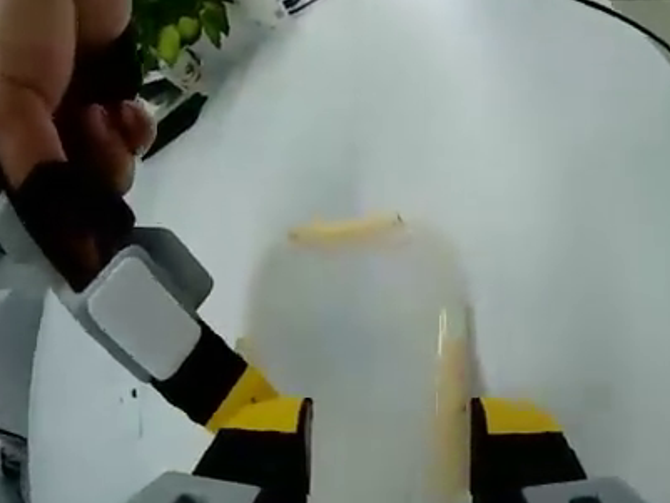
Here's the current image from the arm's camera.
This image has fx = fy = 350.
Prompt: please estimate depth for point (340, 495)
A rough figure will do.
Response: 188 millimetres

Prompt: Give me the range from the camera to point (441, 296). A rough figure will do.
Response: 211 millimetres

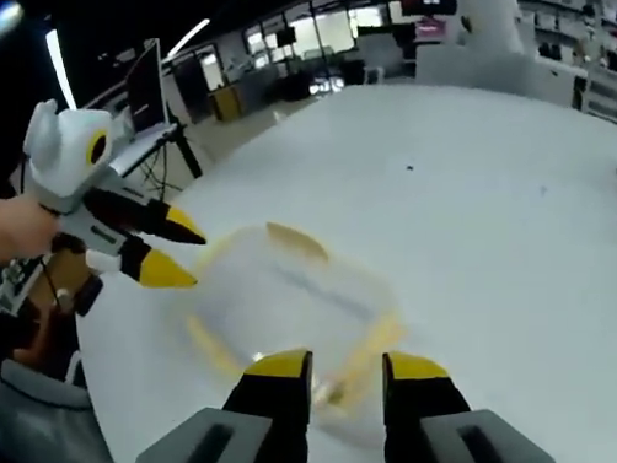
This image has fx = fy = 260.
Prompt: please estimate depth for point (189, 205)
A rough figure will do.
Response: 515 millimetres

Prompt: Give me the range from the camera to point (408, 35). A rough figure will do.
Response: 2425 millimetres

